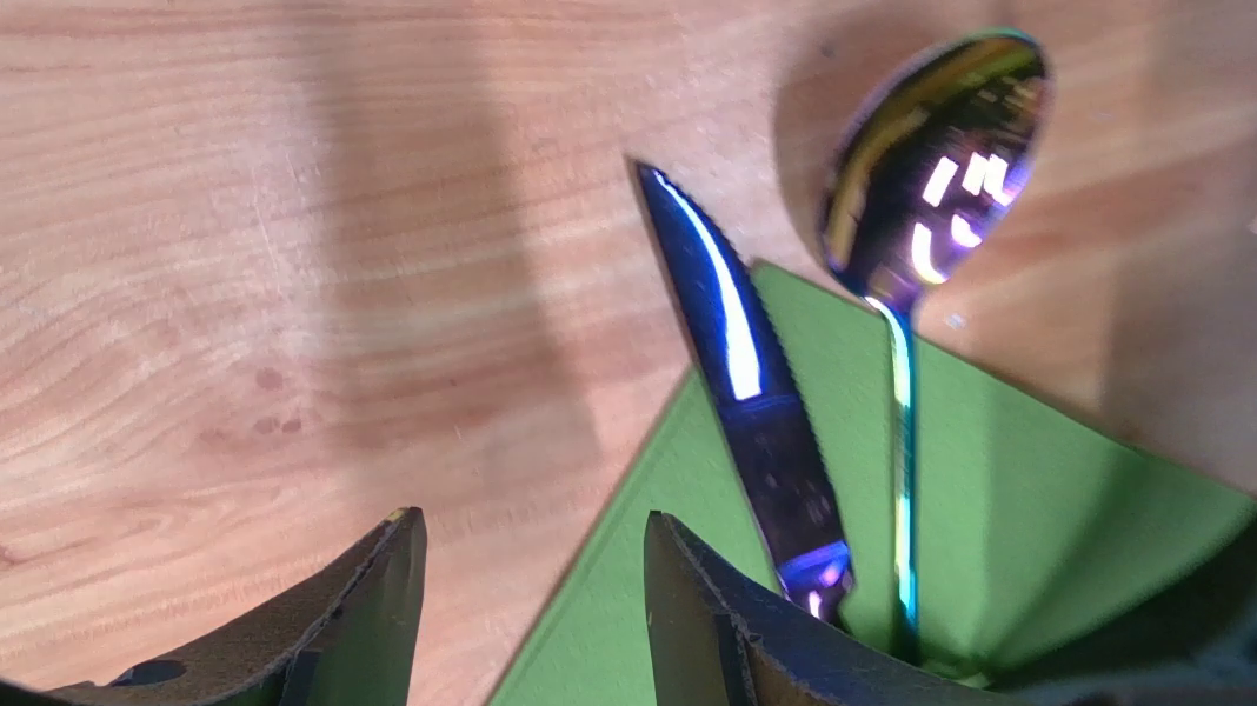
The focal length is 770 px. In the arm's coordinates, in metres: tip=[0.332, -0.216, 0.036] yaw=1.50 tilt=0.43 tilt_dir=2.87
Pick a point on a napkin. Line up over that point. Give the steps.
Napkin: pixel (1069, 521)
Spot straight below the gripper: (525, 464)
Gap right in the image ≈ 0.140 m
Gap up in the image ≈ -0.023 m
Image right, in the arm's axes = (cos(yaw), sin(yaw)) = (cos(1.50), sin(1.50)) = (0.071, 0.997)
Image up, in the arm's axes = (-sin(yaw), cos(yaw)) = (-0.997, 0.071)
Move = gap right · image right + gap up · image up = 0.140 · (0.071, 0.997) + (-0.023) · (-0.997, 0.071) = (0.033, 0.138) m
Target = tip + move = (0.332, -0.216) + (0.033, 0.138) = (0.365, -0.078) m
Distance to move = √(0.033² + 0.138²) = 0.142 m
Lined up before moving (within 0.02 m)? 0.142 ≥ 0.02, so no
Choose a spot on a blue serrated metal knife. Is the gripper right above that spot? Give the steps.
Blue serrated metal knife: pixel (739, 351)
Spot straight below the gripper: (525, 464)
Gap right in the image ≈ 0.045 m
Gap up in the image ≈ 0.027 m
Image right, in the arm's axes = (cos(yaw), sin(yaw)) = (cos(1.50), sin(1.50)) = (0.071, 0.997)
Image up, in the arm's axes = (-sin(yaw), cos(yaw)) = (-0.997, 0.071)
Move = gap right · image right + gap up · image up = 0.045 · (0.071, 0.997) + 0.027 · (-0.997, 0.071) = (-0.024, 0.047) m
Target = tip + move = (0.332, -0.216) + (-0.024, 0.047) = (0.308, -0.169) m
Distance to move = √((-0.024)² + 0.047²) = 0.053 m
Lined up (within 0.02 m)? 0.053 ≥ 0.02, so no
